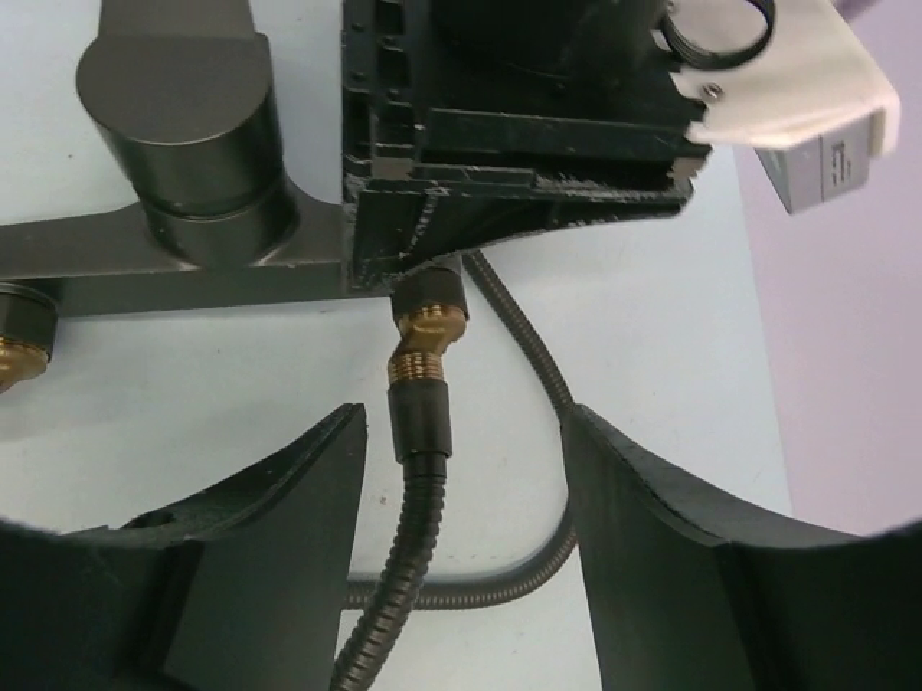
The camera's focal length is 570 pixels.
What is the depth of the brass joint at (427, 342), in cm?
21.6
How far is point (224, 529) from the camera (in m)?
0.07
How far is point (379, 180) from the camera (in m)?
0.14
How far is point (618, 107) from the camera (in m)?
0.14
